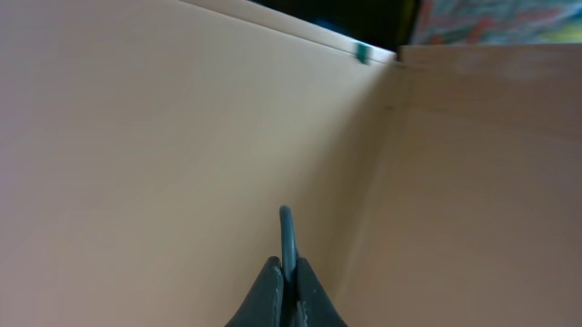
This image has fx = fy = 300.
the depth at the spot at pixel 273,209?
The z-distance from the camera to the spot at pixel 273,209 is 670 millimetres.
Could you estimate how far the beige wall at 137,136 is from the camera?
The camera depth at the beige wall at 137,136 is 486 millimetres.
I need to know which of the spot at pixel 464,174 and the spot at pixel 193,54 is farther from the camera.
Of the spot at pixel 464,174 and the spot at pixel 193,54, the more distant from the viewpoint is the spot at pixel 464,174.
Need depth of the spot at pixel 576,183 from the camera.
The distance between the camera and the spot at pixel 576,183 comes out to 448 millimetres.
If you stretched a string from the spot at pixel 431,235 straight to the spot at pixel 273,209, how long would it be?
Between the spot at pixel 431,235 and the spot at pixel 273,209, the distance is 355 millimetres.
If you measured from the camera, would the spot at pixel 431,235 or the spot at pixel 248,28 be closer?
The spot at pixel 431,235 and the spot at pixel 248,28 differ in depth, and the closer of them is the spot at pixel 248,28.
What distance is the spot at pixel 251,28 from the camera at?
Along the camera's viewing axis, the spot at pixel 251,28 is 522 millimetres out.
So how far is the spot at pixel 464,174 from the spot at pixel 248,28?
Between the spot at pixel 464,174 and the spot at pixel 248,28, the distance is 505 millimetres.
